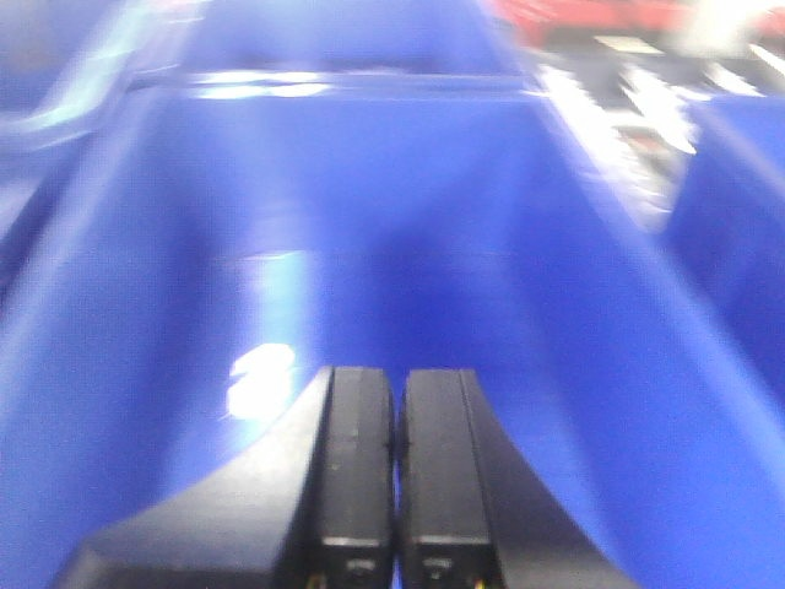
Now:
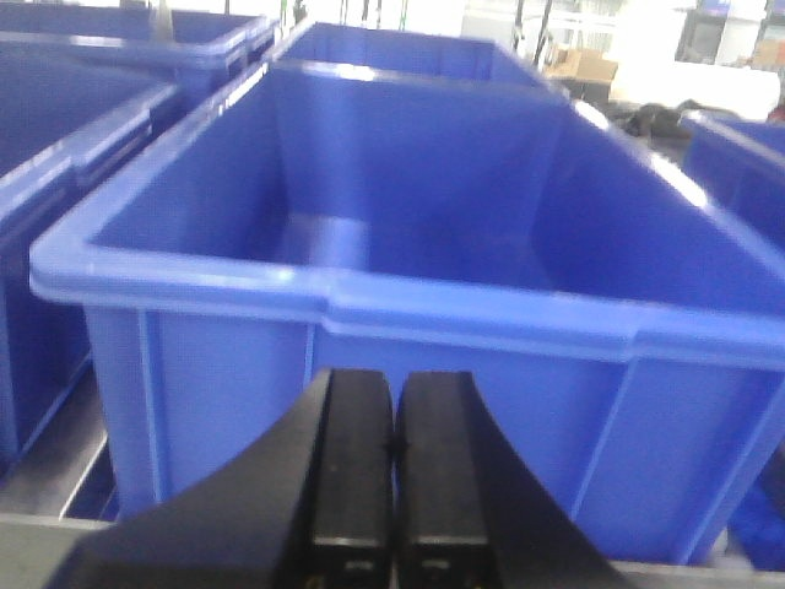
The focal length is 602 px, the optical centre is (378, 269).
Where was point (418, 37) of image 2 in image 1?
out of view
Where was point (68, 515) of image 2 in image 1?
out of view
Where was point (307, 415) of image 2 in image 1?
on the gripper
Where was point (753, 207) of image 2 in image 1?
[771, 257]
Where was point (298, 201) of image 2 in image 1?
[221, 237]
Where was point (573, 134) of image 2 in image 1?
[549, 151]
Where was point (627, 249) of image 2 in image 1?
[620, 360]
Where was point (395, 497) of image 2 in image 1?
on the gripper
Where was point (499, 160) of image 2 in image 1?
[460, 172]
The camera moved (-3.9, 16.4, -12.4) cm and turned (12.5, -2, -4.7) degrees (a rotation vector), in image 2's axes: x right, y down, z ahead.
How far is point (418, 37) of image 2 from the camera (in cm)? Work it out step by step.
In image 1: out of view, so can't triangulate
Estimated depth: about 107.2 cm
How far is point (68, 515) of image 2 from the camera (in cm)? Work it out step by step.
In image 1: out of view, so can't triangulate
Estimated depth: about 31.9 cm
